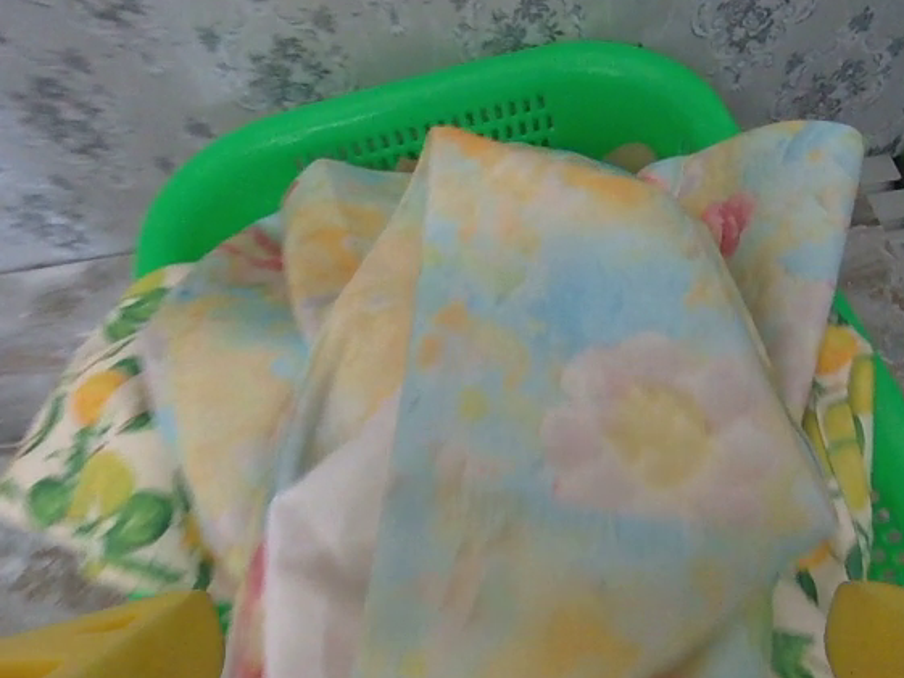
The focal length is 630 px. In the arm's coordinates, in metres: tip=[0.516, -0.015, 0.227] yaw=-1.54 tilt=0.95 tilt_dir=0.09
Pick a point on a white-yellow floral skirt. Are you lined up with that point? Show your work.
White-yellow floral skirt: pixel (97, 459)
Where the gripper would land if it went straight down: (542, 647)
Offset right in the image ≈ -0.148 m
Offset up in the image ≈ 0.065 m
Image right, in the arm's axes = (cos(yaw), sin(yaw)) = (cos(-1.54), sin(-1.54)) = (0.031, -1.000)
Image up, in the arm's axes = (-sin(yaw), cos(yaw)) = (1.000, 0.031)
Move = offset right · image right + offset up · image up = -0.148 · (0.031, -1.000) + 0.065 · (1.000, 0.031) = (0.060, 0.150) m
Goal = tip + move = (0.516, -0.015) + (0.060, 0.150) = (0.576, 0.135) m
Length of the move = √(0.060² + 0.150²) = 0.162 m
Lined up (within 0.02 m)? 0.162 ≥ 0.02, so no
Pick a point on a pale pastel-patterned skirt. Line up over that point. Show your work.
Pale pastel-patterned skirt: pixel (613, 429)
Where the gripper would land if it went straight down: (542, 647)
Offset right in the image ≈ 0.018 m
Offset up in the image ≈ 0.043 m
Image right, in the arm's axes = (cos(yaw), sin(yaw)) = (cos(-1.54), sin(-1.54)) = (0.031, -1.000)
Image up, in the arm's axes = (-sin(yaw), cos(yaw)) = (1.000, 0.031)
Move = offset right · image right + offset up · image up = 0.018 · (0.031, -1.000) + 0.043 · (1.000, 0.031) = (0.044, -0.017) m
Goal = tip + move = (0.516, -0.015) + (0.044, -0.017) = (0.560, -0.032) m
Length of the move = √(0.044² + (-0.017)²) = 0.047 m
Lined up before the move (within 0.02 m)? 0.047 ≥ 0.02, so no
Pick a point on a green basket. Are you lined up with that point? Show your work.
Green basket: pixel (532, 97)
Where the gripper would land if it went straight down: (542, 647)
Offset right in the image ≈ 0.001 m
Offset up in the image ≈ 0.251 m
Image right, in the arm's axes = (cos(yaw), sin(yaw)) = (cos(-1.54), sin(-1.54)) = (0.031, -1.000)
Image up, in the arm's axes = (-sin(yaw), cos(yaw)) = (1.000, 0.031)
Move = offset right · image right + offset up · image up = 0.001 · (0.031, -1.000) + 0.251 · (1.000, 0.031) = (0.251, 0.007) m
Goal = tip + move = (0.516, -0.015) + (0.251, 0.007) = (0.767, -0.008) m
Length of the move = √(0.251² + 0.007²) = 0.251 m
Lined up (within 0.02 m)? 0.251 ≥ 0.02, so no
